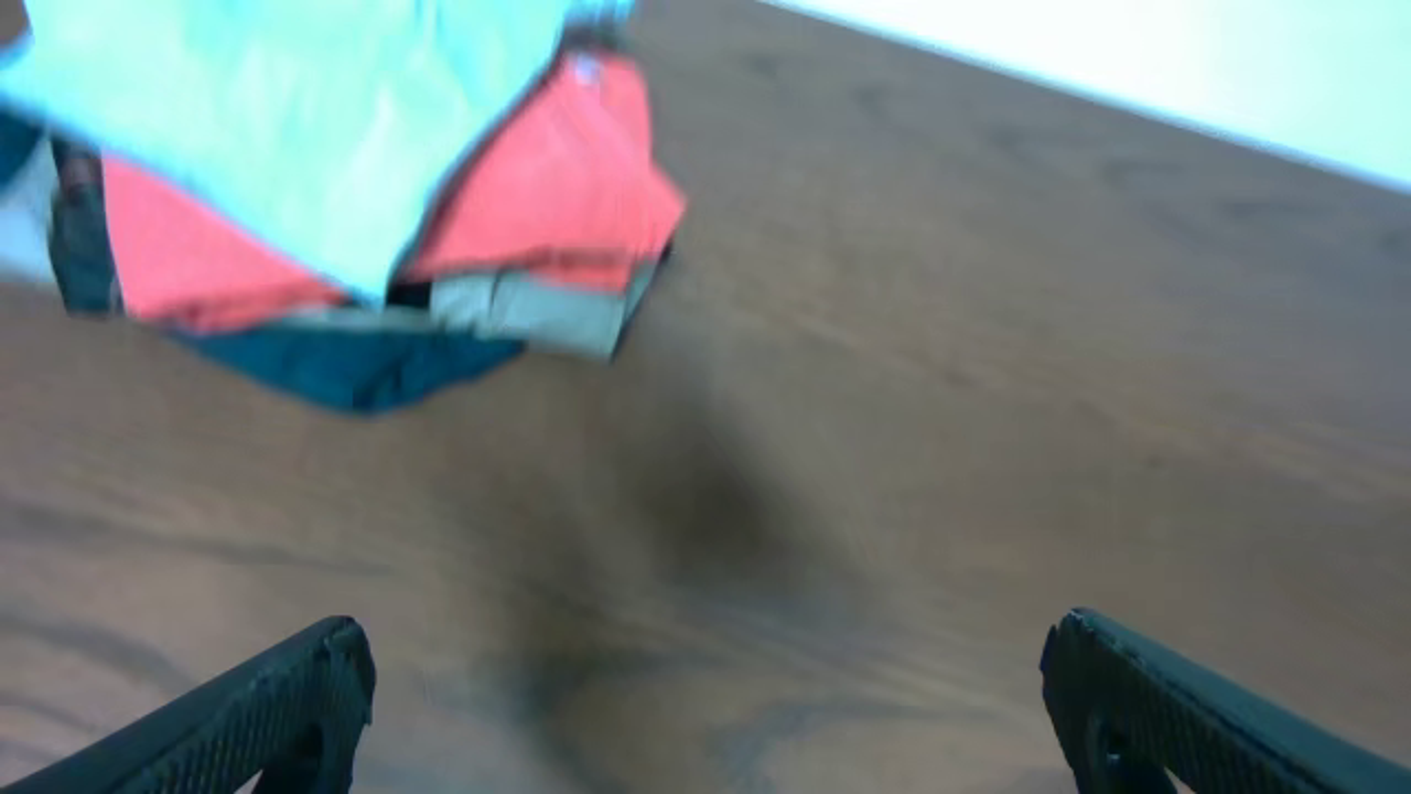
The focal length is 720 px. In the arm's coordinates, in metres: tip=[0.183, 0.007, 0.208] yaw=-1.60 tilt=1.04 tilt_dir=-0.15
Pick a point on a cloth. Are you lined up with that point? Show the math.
Cloth: at (305, 109)
Where the gripper would land if lowered vertically: (592, 787)
Error right in the image: about -0.132 m
Error up in the image: about 0.202 m
Image right, in the arm's axes = (cos(yaw), sin(yaw)) = (cos(-1.60), sin(-1.60)) = (-0.029, -1.000)
Image up, in the arm's axes = (-sin(yaw), cos(yaw)) = (1.000, -0.029)
Move = error right * image right + error up * image up = -0.132 * (-0.029, -1.000) + 0.202 * (1.000, -0.029) = (0.206, 0.126) m
New position = tip + move = (0.183, 0.007) + (0.206, 0.126) = (0.389, 0.133) m
Distance to move = sqrt(0.206^2 + 0.126^2) = 0.241 m
Lined up (within 0.02 m)? 0.241 >= 0.02, so no
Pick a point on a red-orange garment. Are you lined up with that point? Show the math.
Red-orange garment: at (565, 208)
Where the gripper would land if lowered vertically: (592, 787)
Error right in the image: about -0.038 m
Error up in the image: about 0.209 m
Image right, in the arm's axes = (cos(yaw), sin(yaw)) = (cos(-1.60), sin(-1.60)) = (-0.029, -1.000)
Image up, in the arm's axes = (-sin(yaw), cos(yaw)) = (1.000, -0.029)
Move = error right * image right + error up * image up = -0.038 * (-0.029, -1.000) + 0.209 * (1.000, -0.029) = (0.210, 0.032) m
New position = tip + move = (0.183, 0.007) + (0.210, 0.032) = (0.393, 0.039) m
Distance to move = sqrt(0.210^2 + 0.032^2) = 0.212 m
Lined up (within 0.02 m)? 0.212 >= 0.02, so no
